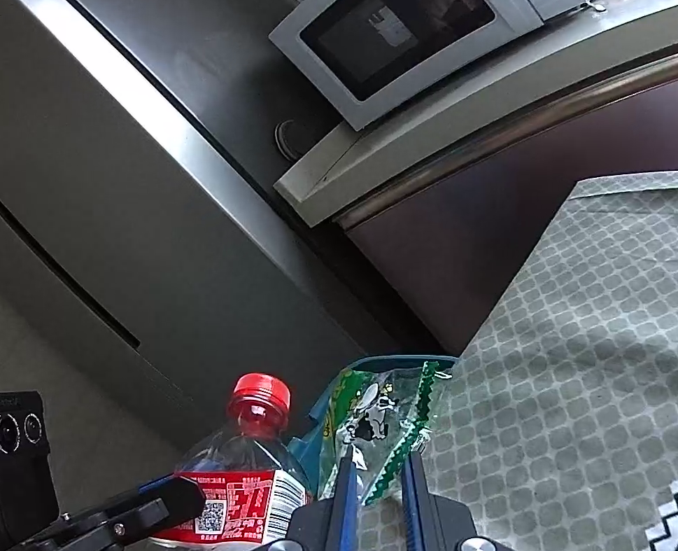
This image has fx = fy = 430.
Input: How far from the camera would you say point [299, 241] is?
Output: 62.1 centimetres
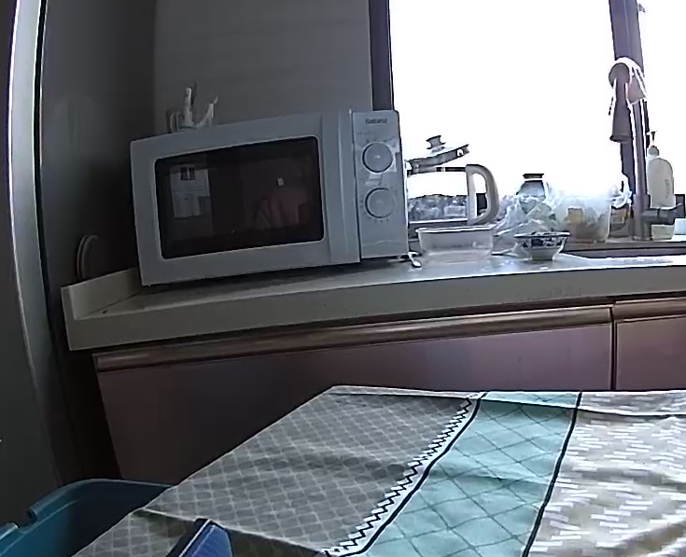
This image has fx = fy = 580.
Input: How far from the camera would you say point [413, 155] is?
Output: 127.4 centimetres
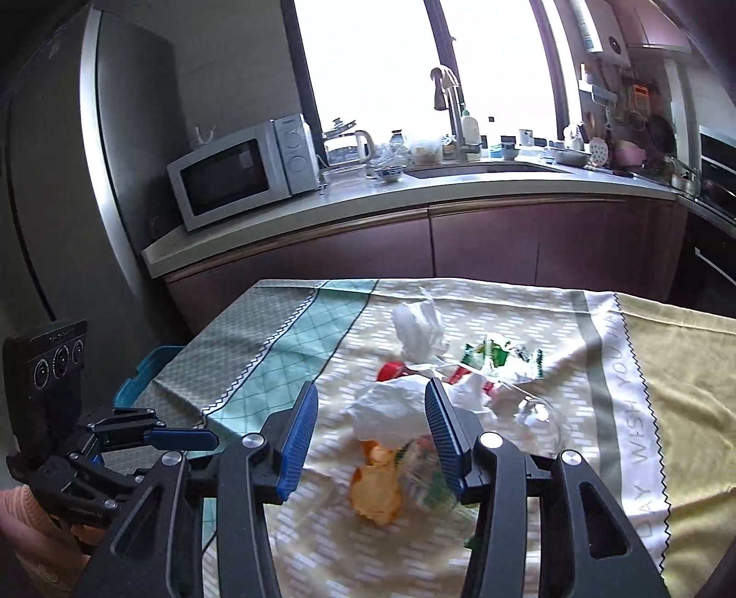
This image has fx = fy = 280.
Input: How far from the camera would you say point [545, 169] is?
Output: 86.9 centimetres
